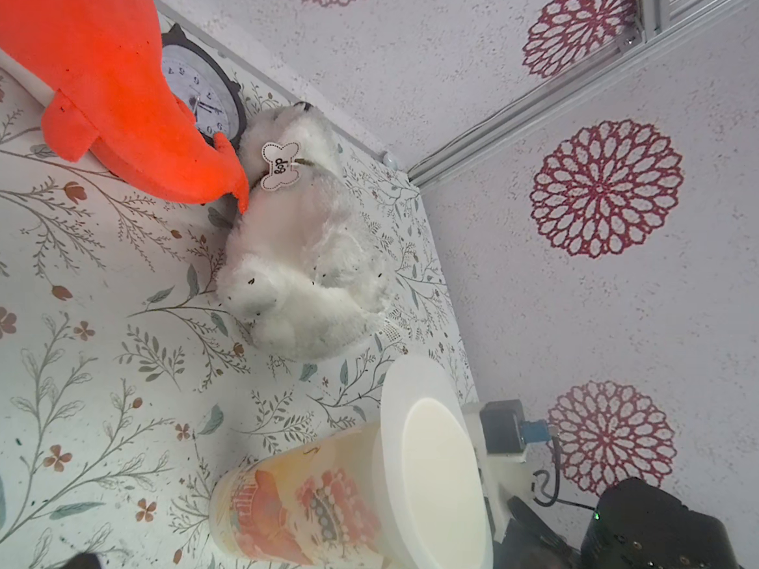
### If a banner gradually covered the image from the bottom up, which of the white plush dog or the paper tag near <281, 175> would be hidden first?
the white plush dog

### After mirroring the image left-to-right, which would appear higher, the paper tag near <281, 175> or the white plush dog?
the paper tag

